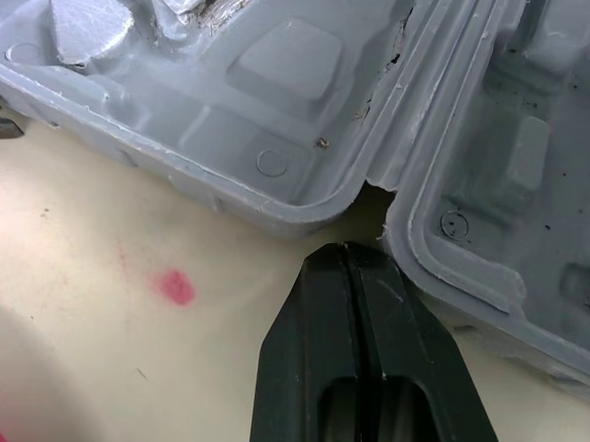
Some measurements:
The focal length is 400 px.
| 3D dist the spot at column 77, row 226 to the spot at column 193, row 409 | 5.1 cm |
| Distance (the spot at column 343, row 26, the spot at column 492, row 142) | 5.3 cm |
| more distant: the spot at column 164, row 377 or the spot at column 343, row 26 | the spot at column 343, row 26 |
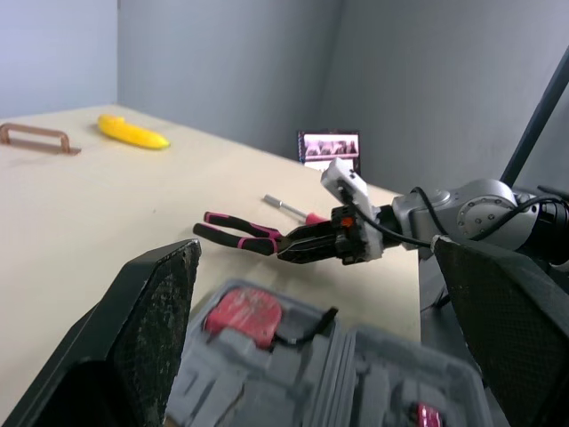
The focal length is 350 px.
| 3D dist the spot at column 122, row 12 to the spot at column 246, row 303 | 91.5 cm |
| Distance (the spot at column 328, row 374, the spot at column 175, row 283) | 22.0 cm |
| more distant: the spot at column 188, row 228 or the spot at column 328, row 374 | the spot at column 188, row 228 |
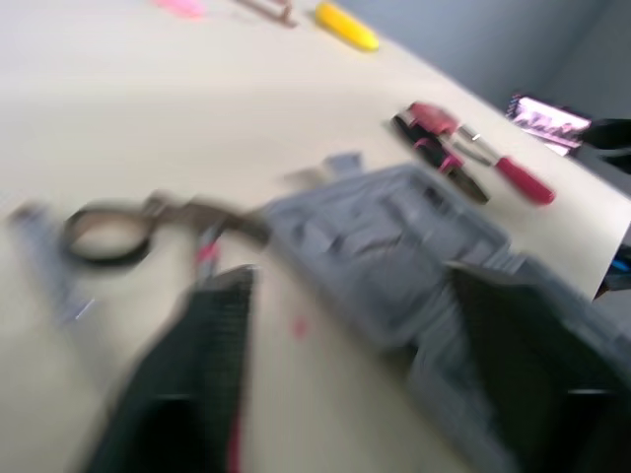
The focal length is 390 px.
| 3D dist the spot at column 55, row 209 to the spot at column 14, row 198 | 1.9 cm |
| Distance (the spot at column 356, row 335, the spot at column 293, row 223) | 7.8 cm |
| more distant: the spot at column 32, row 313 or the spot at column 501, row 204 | the spot at column 501, row 204 |
